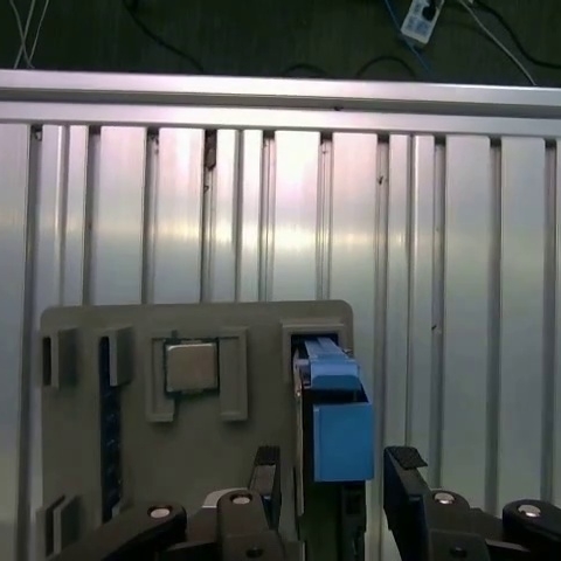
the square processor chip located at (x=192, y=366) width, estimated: 3.3 cm.
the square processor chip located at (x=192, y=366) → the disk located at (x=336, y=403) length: 16.2 cm.
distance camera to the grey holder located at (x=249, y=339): 30.7 cm.
